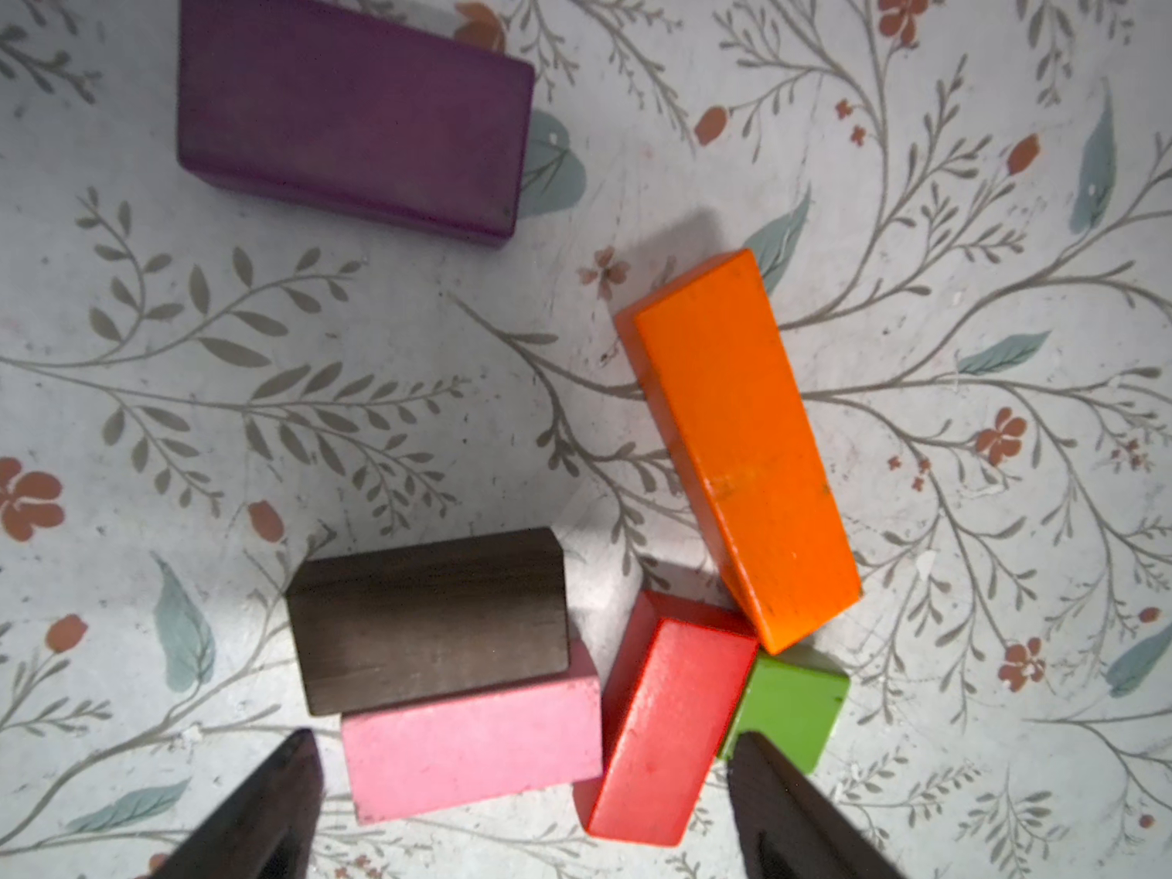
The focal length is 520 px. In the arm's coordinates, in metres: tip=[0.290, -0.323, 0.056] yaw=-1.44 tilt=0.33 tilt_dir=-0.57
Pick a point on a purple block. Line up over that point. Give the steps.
Purple block: pixel (349, 120)
Where the gripper would land: (504, 670)
Offset right in the picture: about -0.027 m
Offset up in the picture: about 0.105 m
Picture right, in the arm's axes = (cos(yaw), sin(yaw)) = (cos(-1.44), sin(-1.44)) = (0.130, -0.991)
Picture up, in the arm's axes = (-sin(yaw), cos(yaw)) = (0.991, 0.130)
Move = offset right * picture right + offset up * picture up = -0.027 * (0.130, -0.991) + 0.105 * (0.991, 0.130) = (0.101, 0.040) m
Target = tip + move = (0.290, -0.323) + (0.101, 0.040) = (0.391, -0.283) m
Distance to move = sqrt(0.101^2 + 0.040^2) = 0.109 m
Lined up before the move (within 0.02 m)? 0.109 >= 0.02, so no
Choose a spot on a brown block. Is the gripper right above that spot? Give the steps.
Brown block: pixel (431, 618)
Where the gripper would land: (504, 670)
Offset right in the picture: about -0.016 m
Offset up in the picture: about 0.013 m
Picture right, in the arm's axes = (cos(yaw), sin(yaw)) = (cos(-1.44), sin(-1.44)) = (0.130, -0.991)
Picture up, in the arm's axes = (-sin(yaw), cos(yaw)) = (0.991, 0.130)
Move = offset right * picture right + offset up * picture up = -0.016 * (0.130, -0.991) + 0.013 * (0.991, 0.130) = (0.011, 0.018) m
Target = tip + move = (0.290, -0.323) + (0.011, 0.018) = (0.301, -0.305) m
Distance to move = sqrt(0.011^2 + 0.018^2) = 0.021 m
Lined up (within 0.02 m)? 0.021 >= 0.02, so no
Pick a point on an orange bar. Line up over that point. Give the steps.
Orange bar: pixel (744, 451)
Where the gripper would land: (504, 670)
Offset right in the picture: about 0.055 m
Offset up in the picture: about 0.046 m
Picture right, in the arm's axes = (cos(yaw), sin(yaw)) = (cos(-1.44), sin(-1.44)) = (0.130, -0.991)
Picture up, in the arm's axes = (-sin(yaw), cos(yaw)) = (0.991, 0.130)
Move = offset right * picture right + offset up * picture up = 0.055 * (0.130, -0.991) + 0.046 * (0.991, 0.130) = (0.053, -0.049) m
Target = tip + move = (0.290, -0.323) + (0.053, -0.049) = (0.343, -0.372) m
Distance to move = sqrt(0.053^2 + (-0.049)^2) = 0.072 m
Lined up before the move (within 0.02 m)? 0.072 >= 0.02, so no
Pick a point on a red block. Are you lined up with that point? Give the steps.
Red block: pixel (662, 722)
Where the gripper would land: (504, 670)
Offset right in the picture: about 0.039 m
Offset up in the picture: about -0.018 m
Picture right, in the arm's axes = (cos(yaw), sin(yaw)) = (cos(-1.44), sin(-1.44)) = (0.130, -0.991)
Picture up, in the arm's axes = (-sin(yaw), cos(yaw)) = (0.991, 0.130)
Move = offset right * picture right + offset up * picture up = 0.039 * (0.130, -0.991) + (-0.018) * (0.991, 0.130) = (-0.013, -0.041) m
Target = tip + move = (0.290, -0.323) + (-0.013, -0.041) = (0.277, -0.364) m
Distance to move = sqrt((-0.013)^2 + (-0.041)^2) = 0.043 m
Lined up (within 0.02 m)? 0.043 >= 0.02, so no
